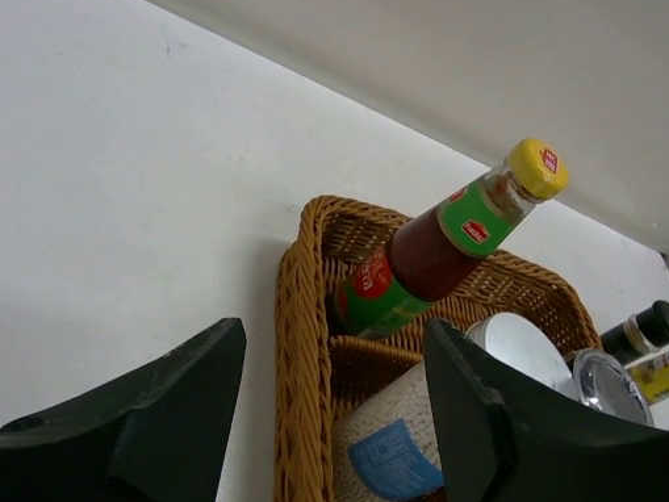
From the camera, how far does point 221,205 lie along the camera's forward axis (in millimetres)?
403

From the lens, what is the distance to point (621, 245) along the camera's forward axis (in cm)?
76.5

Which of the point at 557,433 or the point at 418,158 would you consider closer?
the point at 557,433

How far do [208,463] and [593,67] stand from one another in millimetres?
648

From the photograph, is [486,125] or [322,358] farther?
[486,125]

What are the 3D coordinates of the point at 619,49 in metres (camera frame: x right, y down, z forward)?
(0.328, -0.232, 0.585)

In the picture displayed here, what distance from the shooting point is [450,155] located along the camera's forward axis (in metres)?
0.645

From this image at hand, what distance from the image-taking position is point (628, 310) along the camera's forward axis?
653 millimetres

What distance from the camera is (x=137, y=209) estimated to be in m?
0.361

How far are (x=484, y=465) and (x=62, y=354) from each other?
0.866 ft

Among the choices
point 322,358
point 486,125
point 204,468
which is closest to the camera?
point 204,468

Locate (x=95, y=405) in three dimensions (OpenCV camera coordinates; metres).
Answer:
(-0.039, 0.025, 0.084)

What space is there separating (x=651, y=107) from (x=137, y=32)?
60.7 cm

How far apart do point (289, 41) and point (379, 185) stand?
199mm

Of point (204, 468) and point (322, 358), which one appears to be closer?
point (204, 468)

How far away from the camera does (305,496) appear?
243 millimetres

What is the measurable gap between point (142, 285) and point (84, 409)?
0.852 ft

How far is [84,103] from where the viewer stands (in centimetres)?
39.4

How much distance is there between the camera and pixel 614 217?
0.787 meters

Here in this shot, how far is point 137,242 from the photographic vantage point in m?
0.345

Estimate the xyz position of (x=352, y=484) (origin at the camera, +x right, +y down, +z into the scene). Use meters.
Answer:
(0.010, 0.127, 0.272)

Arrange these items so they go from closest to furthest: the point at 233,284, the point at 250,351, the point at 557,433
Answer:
1. the point at 557,433
2. the point at 250,351
3. the point at 233,284

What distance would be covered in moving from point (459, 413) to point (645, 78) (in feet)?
2.184
